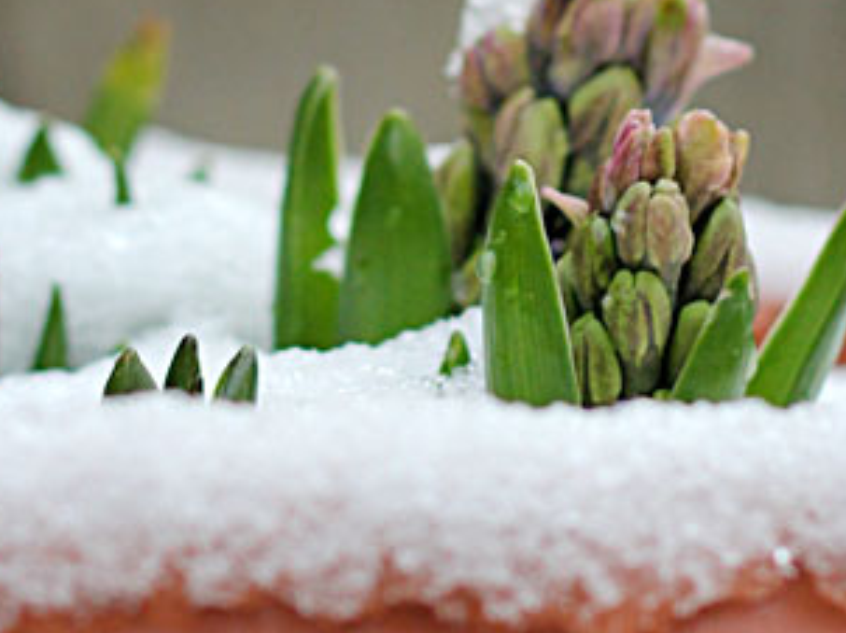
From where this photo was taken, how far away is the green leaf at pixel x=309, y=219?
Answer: Its depth is about 74.2 cm.
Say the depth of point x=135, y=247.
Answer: I'd say 76.6 cm.
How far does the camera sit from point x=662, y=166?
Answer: Its depth is about 65.4 cm.
